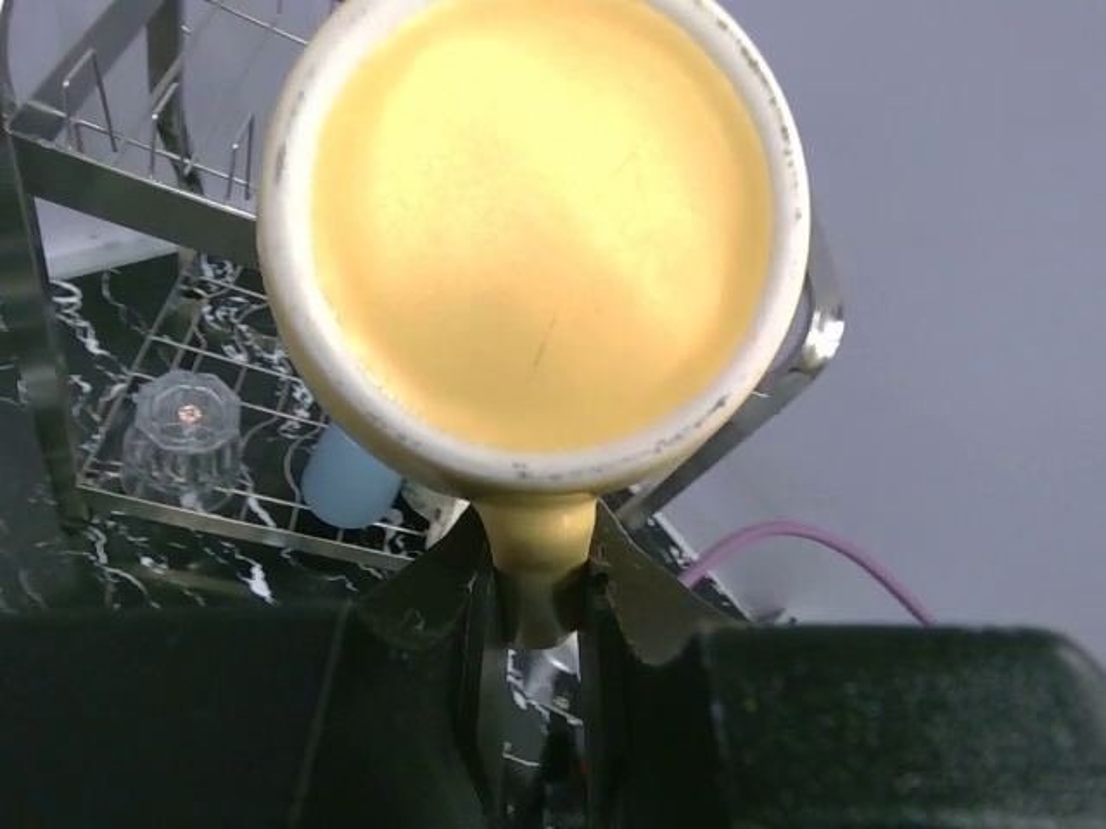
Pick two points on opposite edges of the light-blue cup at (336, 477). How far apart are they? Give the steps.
Physical size ≈ 7.3 cm
Edges: (310, 457), (383, 515)
Size in the image = √((383 − 310)² + (515 − 457)²) = 93 px
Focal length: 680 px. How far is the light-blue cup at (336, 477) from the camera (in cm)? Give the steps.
Depth = focal length × physical size ÷ size in the image = 680 × 7.3 ÷ 93 = 53.4 cm
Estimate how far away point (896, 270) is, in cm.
55.2
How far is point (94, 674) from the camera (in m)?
0.032
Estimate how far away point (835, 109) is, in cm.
53.1
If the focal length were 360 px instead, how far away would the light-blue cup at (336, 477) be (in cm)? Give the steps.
Depth = focal length × physical size ÷ size in the image = 360 × 7.3 ÷ 93 = 28.3 cm
